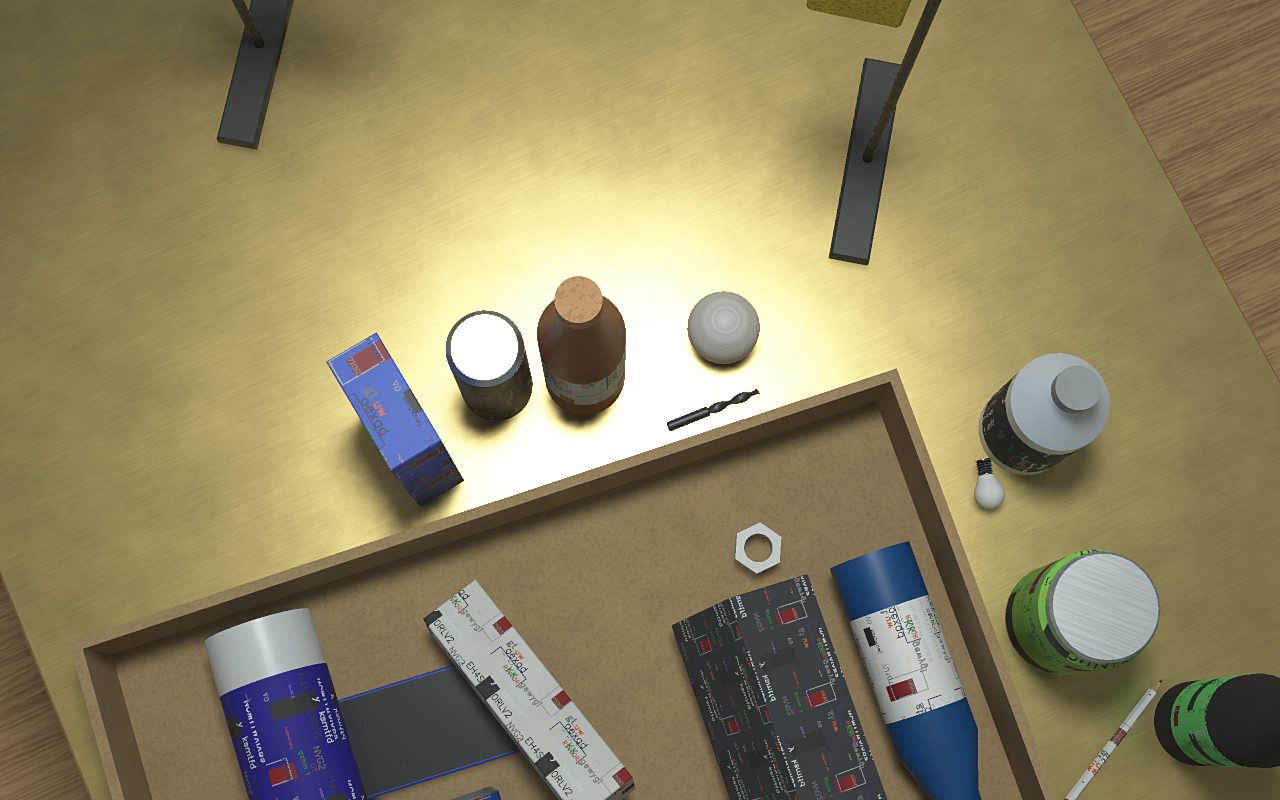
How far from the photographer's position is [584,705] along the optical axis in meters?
1.283

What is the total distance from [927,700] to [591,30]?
0.567 metres

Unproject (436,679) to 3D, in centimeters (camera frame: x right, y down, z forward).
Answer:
(-14.5, 19.9, 127.7)

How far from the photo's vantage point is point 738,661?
1192 mm

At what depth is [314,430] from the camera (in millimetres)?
1322

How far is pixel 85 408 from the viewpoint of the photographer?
1322 millimetres

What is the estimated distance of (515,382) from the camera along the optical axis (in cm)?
122.4

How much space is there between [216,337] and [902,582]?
53.5 centimetres

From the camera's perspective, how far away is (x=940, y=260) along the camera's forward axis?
1.353 meters

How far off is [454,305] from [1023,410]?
0.426 m

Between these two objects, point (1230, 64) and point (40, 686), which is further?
point (1230, 64)

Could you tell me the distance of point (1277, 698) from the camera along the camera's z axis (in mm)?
1105

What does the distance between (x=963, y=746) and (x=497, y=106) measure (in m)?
0.587

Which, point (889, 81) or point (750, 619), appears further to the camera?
point (889, 81)

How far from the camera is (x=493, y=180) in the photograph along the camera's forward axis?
4.462 feet

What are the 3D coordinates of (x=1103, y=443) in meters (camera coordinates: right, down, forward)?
(0.344, 0.032, 1.327)

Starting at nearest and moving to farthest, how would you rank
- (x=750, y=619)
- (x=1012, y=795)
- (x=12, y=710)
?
(x=750, y=619) < (x=1012, y=795) < (x=12, y=710)
